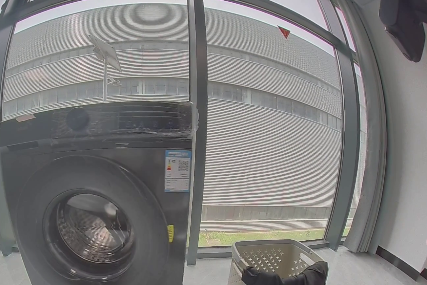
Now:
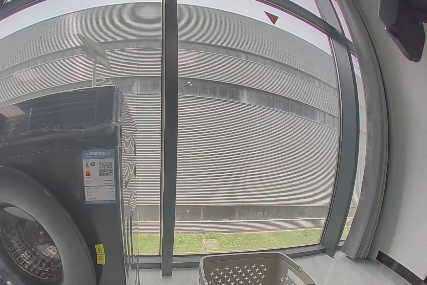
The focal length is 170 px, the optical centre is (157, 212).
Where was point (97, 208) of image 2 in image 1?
[173, 196]
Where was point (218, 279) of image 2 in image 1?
[247, 260]
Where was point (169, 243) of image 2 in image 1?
[195, 235]
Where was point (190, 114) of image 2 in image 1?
[213, 120]
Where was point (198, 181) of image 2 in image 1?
[219, 180]
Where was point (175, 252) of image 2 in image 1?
[196, 244]
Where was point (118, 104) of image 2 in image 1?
[193, 117]
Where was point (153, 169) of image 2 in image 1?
hidden
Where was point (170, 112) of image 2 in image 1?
[200, 118]
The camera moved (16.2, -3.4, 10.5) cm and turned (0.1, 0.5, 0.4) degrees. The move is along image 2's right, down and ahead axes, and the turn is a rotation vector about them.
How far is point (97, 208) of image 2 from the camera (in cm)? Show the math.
Match in image 1: (173, 196)
Lens distortion: small
Without the rotation = (173, 196) rotated by (-0.1, -0.5, -0.4) degrees = (171, 196)
Parallax in x = 171 - 97 = 74 px
Pixels from centre = 171 - 157 = 14 px
Depth = (focal length * move right - pixels from centre * move ahead) / parallax = (170 * 16.2 - 14 * 10.5) / 74 = (2754 - 147) / 74 = 2607 / 74 = 35.2 cm
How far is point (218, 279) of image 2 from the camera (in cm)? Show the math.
Match in image 1: (247, 260)
Lens distortion: too large to triangulate
Depth ≈ 62.7 cm
